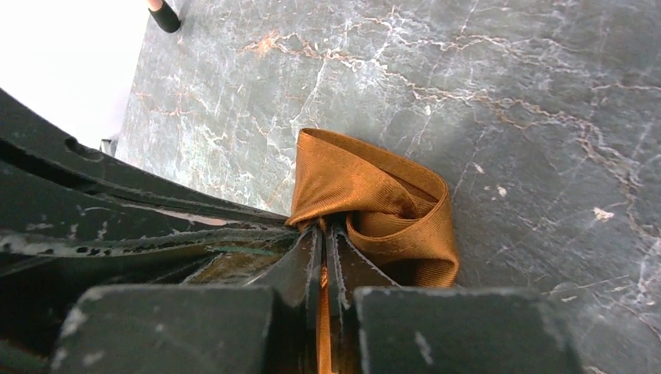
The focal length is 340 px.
> what depth is point (112,15) at
I need it in mm. Number only.
434
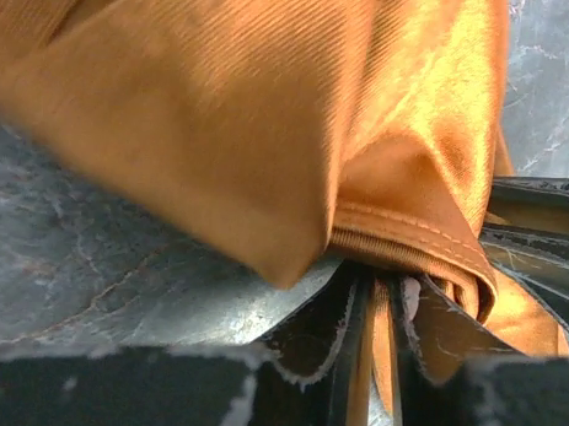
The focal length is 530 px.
> what depth is point (124,189) at
I need it in mm. Number only.
93
